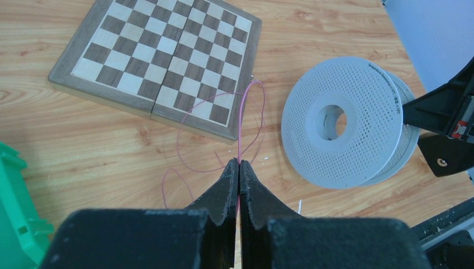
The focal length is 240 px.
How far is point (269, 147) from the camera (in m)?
0.449
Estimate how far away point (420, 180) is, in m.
0.569
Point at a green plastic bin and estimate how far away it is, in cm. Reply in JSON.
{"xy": [25, 230], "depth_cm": 23.4}
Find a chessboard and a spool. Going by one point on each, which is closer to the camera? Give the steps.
Chessboard: at (159, 54), depth ≈ 40.2 cm
Spool: at (351, 159), depth ≈ 34.5 cm
Compare the depths: 34.5 < 40.2
Closer to the camera: spool
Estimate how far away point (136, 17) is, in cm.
41.0
